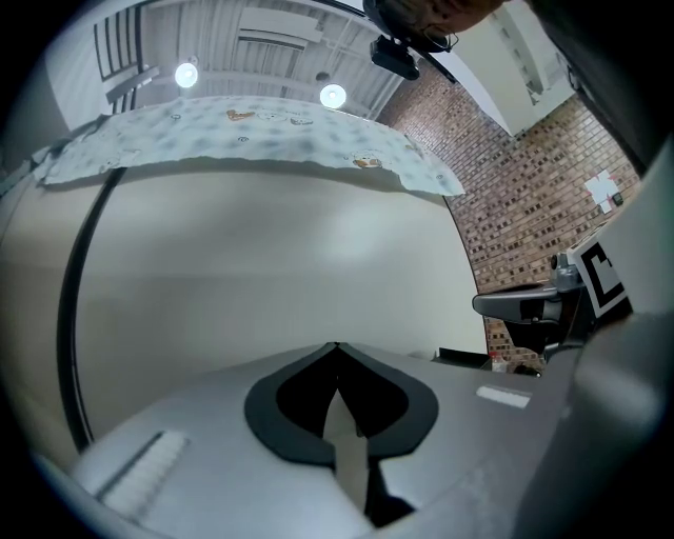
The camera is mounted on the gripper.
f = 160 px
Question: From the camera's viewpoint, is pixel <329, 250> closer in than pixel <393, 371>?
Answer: No.

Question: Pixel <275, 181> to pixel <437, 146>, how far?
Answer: 124.5 in.

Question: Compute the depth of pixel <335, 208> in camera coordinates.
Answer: 10.6 in.

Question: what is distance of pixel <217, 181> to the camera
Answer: 8.4 in.

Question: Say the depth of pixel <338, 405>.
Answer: 6.8 in.

